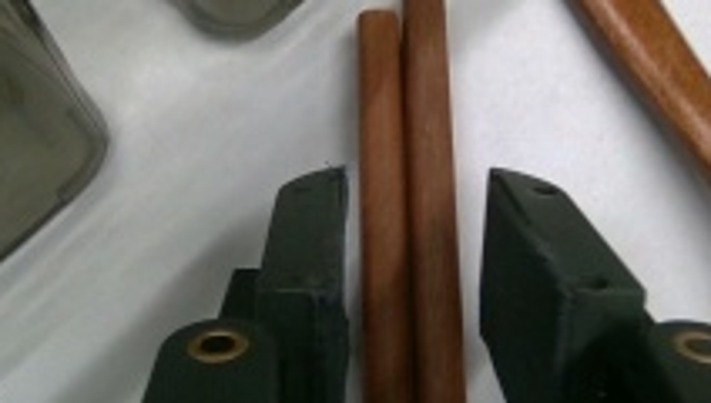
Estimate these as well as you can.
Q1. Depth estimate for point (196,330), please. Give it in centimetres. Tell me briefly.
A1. Point (196,330) appears at a camera distance of 7.1 cm.

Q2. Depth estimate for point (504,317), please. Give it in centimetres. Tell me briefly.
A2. Point (504,317) appears at a camera distance of 8.9 cm.

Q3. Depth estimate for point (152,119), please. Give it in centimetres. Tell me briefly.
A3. Point (152,119) appears at a camera distance of 13.0 cm.

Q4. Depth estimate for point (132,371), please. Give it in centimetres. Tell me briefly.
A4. Point (132,371) appears at a camera distance of 11.4 cm.

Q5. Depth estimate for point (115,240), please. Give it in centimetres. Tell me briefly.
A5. Point (115,240) appears at a camera distance of 12.2 cm.

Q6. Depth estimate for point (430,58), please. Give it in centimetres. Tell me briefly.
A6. Point (430,58) appears at a camera distance of 12.7 cm.

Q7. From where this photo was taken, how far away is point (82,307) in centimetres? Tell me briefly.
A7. The camera is separated from point (82,307) by 11.8 cm.

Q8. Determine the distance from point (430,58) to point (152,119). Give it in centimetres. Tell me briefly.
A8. A string stretched from point (430,58) to point (152,119) would measure 5.1 cm.

